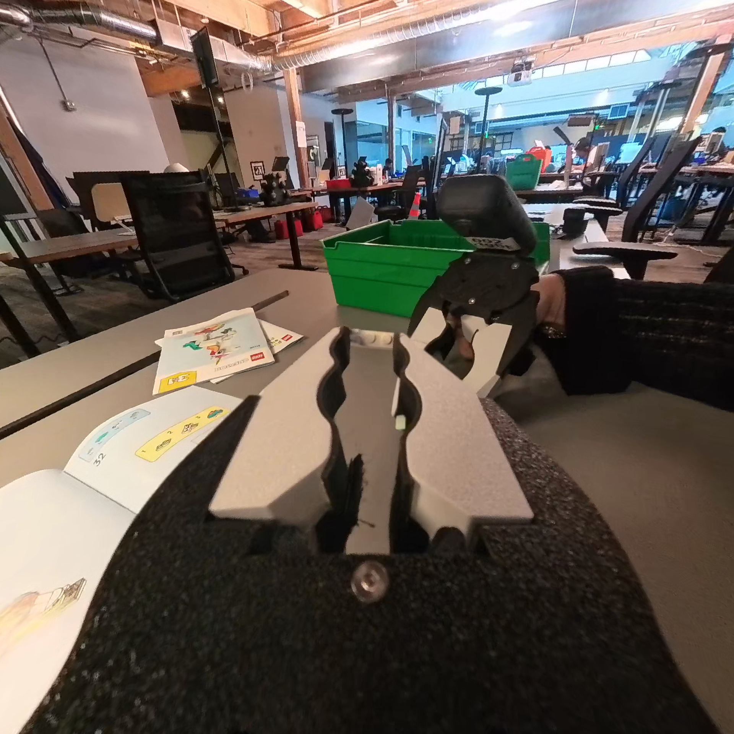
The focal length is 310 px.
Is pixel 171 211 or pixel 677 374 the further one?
pixel 171 211

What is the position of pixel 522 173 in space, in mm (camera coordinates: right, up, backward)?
(1653, 2065, -3283)

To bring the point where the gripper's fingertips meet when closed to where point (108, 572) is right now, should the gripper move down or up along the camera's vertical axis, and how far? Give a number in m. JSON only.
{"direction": "down", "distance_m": 0.051}

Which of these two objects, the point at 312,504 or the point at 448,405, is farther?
the point at 448,405

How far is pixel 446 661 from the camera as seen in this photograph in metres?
0.042

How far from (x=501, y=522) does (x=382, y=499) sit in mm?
153

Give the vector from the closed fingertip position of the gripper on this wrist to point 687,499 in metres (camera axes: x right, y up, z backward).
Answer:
(0.200, -0.098, -0.040)

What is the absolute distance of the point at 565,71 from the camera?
4866 mm

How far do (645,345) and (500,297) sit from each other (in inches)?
6.73

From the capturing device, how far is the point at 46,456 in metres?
0.254

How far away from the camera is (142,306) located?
2.842 m

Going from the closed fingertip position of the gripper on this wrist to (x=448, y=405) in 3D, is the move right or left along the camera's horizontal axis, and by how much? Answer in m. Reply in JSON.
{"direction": "right", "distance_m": 0.024}

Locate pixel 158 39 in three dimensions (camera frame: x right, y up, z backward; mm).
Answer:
(-2929, 4591, -4318)

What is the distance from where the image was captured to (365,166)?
403.1 cm

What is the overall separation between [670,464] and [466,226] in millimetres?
218

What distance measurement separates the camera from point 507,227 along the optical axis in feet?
0.685

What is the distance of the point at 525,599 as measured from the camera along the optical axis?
0.048m

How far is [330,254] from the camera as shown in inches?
17.97

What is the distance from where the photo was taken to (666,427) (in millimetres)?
244

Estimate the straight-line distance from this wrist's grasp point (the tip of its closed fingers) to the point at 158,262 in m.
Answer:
2.077

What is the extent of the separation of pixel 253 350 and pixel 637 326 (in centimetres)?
40.8

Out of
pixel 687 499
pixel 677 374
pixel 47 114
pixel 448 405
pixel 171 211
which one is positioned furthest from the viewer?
pixel 47 114

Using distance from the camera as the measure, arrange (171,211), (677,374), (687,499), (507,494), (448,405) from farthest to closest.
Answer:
1. (171,211)
2. (677,374)
3. (687,499)
4. (448,405)
5. (507,494)

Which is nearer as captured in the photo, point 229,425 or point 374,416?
point 229,425

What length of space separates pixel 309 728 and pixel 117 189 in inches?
109.04

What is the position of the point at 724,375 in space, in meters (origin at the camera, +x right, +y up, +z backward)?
(0.305, -0.008, -0.262)

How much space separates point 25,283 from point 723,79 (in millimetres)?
9685
